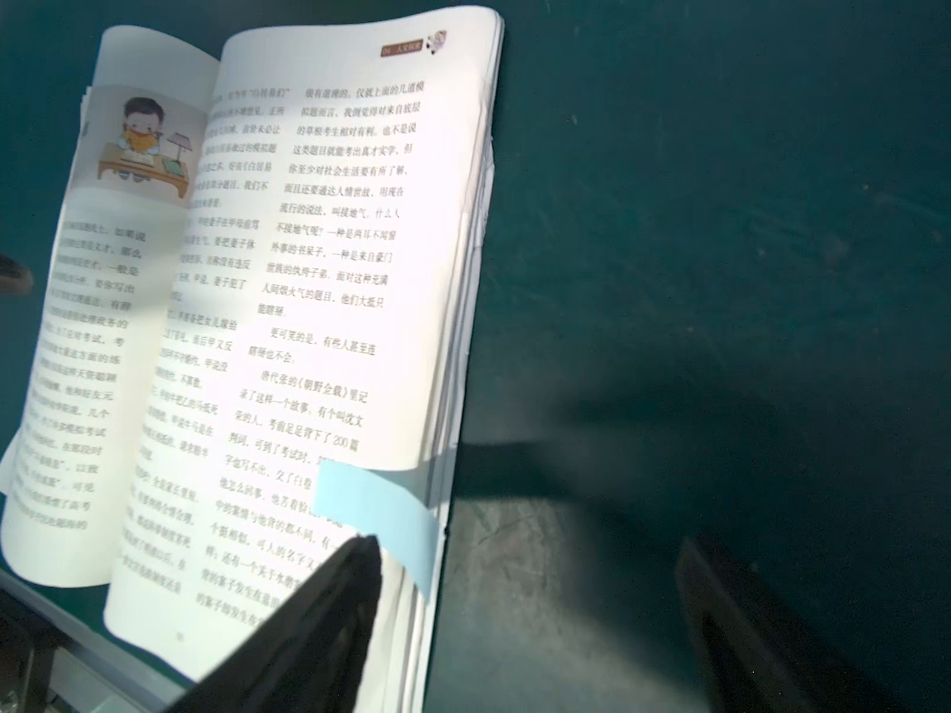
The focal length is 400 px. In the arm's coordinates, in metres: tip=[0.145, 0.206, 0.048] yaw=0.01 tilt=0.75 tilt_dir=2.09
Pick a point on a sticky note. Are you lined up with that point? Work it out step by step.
Sticky note: pixel (369, 488)
Spot straight below the gripper: (571, 528)
Gap right in the picture ≈ -0.078 m
Gap up in the picture ≈ 0.007 m
Picture right, in the arm's axes = (cos(yaw), sin(yaw)) = (cos(0.01), sin(0.01)) = (1.000, 0.010)
Picture up, in the arm's axes = (-sin(yaw), cos(yaw)) = (-0.010, 1.000)
Move = gap right × picture right + gap up × picture up = -0.078 × (1.000, 0.010) + 0.007 × (-0.010, 1.000) = (-0.078, 0.006) m
New position = tip + move = (0.145, 0.206) + (-0.078, 0.006) = (0.067, 0.212) m
Length of the move = √((-0.078)² + 0.006²) = 0.078 m
Lined up (within 0.02 m)? 0.078 ≥ 0.02, so no
